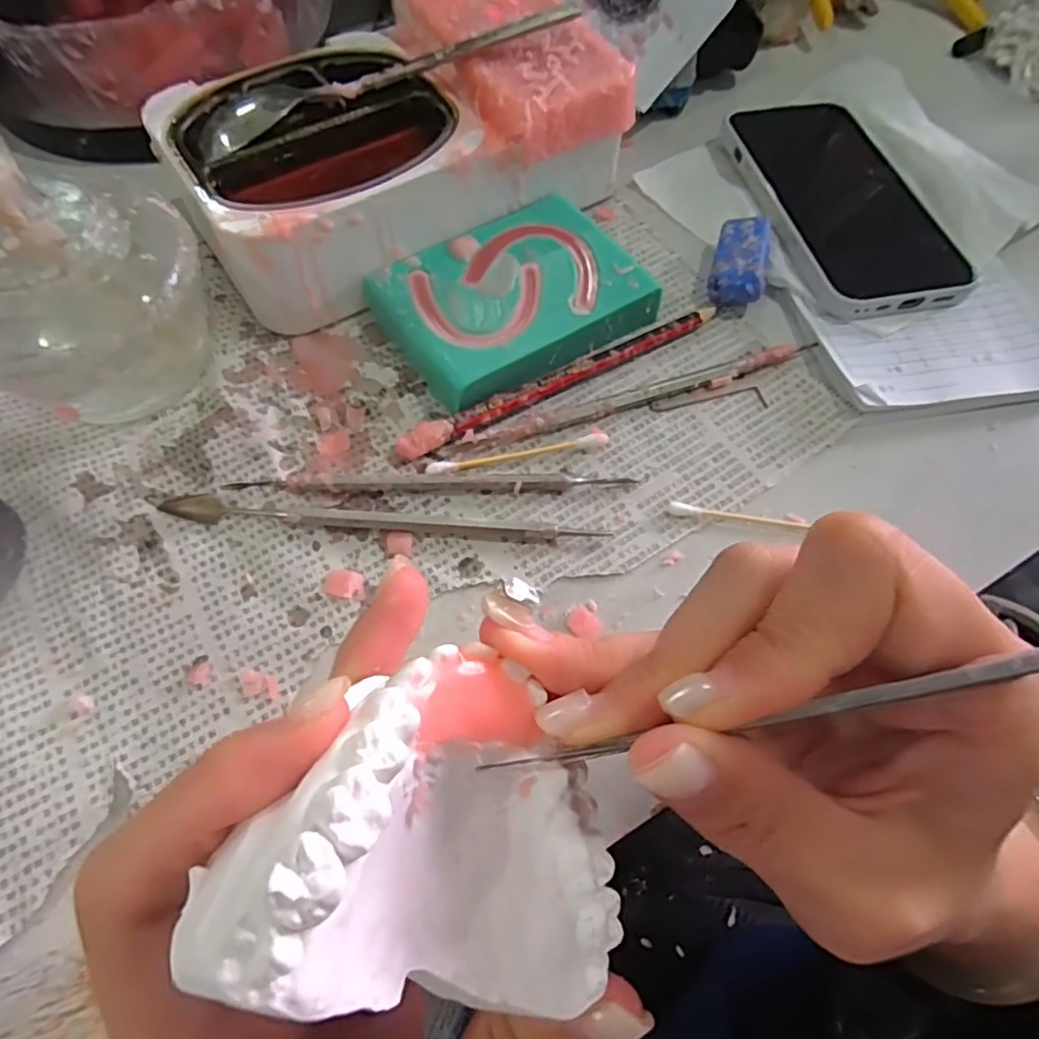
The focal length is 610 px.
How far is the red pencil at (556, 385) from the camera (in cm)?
25.8
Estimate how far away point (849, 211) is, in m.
0.300
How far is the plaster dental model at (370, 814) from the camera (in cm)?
10.3
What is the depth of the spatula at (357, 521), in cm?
22.8
